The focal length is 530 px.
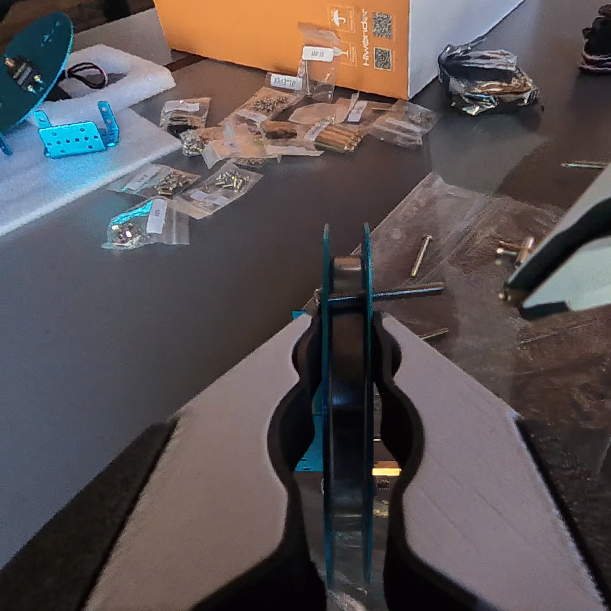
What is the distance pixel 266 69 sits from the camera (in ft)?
1.770

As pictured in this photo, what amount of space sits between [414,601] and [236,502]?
1.14 inches

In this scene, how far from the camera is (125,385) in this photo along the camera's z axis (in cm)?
29.0

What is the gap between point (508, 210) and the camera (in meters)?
0.354

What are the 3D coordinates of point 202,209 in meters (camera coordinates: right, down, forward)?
(-0.071, -0.065, 0.392)

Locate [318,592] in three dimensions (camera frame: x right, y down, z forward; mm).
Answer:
(5, 114, 197)

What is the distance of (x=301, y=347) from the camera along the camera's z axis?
0.116 m

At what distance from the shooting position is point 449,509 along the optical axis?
7.3cm

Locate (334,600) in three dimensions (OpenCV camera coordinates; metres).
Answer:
(0.012, 0.118, 0.197)

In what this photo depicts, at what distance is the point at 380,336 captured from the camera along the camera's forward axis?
0.122m

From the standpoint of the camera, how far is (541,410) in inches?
9.66

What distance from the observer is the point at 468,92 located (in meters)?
0.433

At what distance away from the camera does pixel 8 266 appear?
1.222ft
